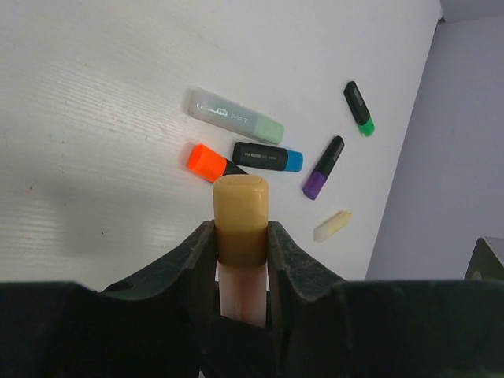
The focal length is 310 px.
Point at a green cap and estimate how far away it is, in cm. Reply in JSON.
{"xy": [268, 130], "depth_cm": 32.6}
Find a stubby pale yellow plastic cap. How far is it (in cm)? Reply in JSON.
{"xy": [240, 194], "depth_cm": 12.4}
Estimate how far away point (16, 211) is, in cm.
19.4
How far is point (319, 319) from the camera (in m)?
0.042
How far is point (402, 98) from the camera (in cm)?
61.8
